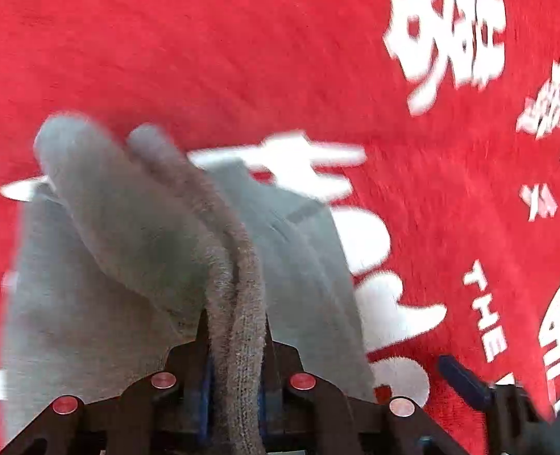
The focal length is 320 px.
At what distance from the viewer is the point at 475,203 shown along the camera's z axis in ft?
1.128

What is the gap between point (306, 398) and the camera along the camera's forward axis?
7.2cm

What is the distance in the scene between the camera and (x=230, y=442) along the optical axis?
73 millimetres

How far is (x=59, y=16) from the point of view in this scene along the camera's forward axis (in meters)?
0.120

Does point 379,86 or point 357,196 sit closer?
point 379,86

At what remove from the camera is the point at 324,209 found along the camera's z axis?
26.2cm

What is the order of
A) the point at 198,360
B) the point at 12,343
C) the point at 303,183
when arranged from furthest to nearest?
the point at 303,183
the point at 12,343
the point at 198,360

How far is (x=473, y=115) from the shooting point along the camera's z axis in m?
0.313

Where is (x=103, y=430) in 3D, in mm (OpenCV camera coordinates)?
(-41, 50, 57)

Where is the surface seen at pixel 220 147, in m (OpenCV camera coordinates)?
(-0.050, -0.068, 0.263)

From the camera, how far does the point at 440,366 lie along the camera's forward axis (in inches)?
7.29

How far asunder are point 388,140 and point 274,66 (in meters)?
0.185

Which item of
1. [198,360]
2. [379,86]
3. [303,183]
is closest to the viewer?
[198,360]

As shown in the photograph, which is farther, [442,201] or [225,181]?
[442,201]

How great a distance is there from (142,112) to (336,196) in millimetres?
181

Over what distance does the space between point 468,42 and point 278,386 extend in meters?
0.316

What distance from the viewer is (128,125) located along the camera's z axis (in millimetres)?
198

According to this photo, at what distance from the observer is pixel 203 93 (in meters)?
0.195

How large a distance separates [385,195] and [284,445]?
27.4cm

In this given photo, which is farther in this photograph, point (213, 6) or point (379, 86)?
point (379, 86)

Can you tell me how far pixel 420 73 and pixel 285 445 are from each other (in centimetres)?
27.9

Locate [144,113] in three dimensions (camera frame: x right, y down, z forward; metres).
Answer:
(-0.090, -0.079, 0.194)

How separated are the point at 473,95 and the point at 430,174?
107mm
